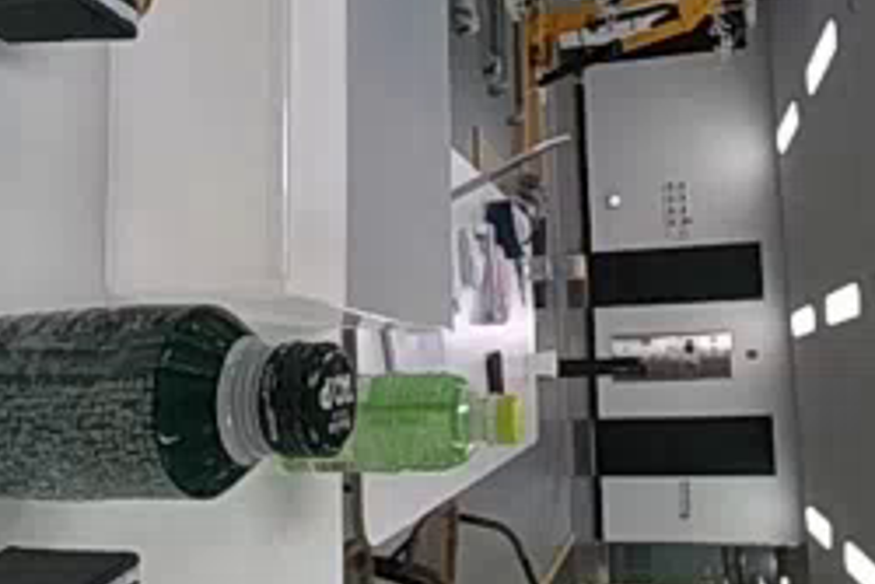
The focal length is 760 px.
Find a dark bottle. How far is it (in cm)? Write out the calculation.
Location: (110, 403)
Endpoints: (141, 309), (141, 498)
Apparent size = 498 - 309 = 189 px
Physical size: about 6.0 cm
Depth = focal length * physical size / apparent size = 760 * 6.0 / 189 = 24.1 cm
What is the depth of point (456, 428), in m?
0.44
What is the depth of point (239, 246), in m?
0.30
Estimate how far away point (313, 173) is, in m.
0.54
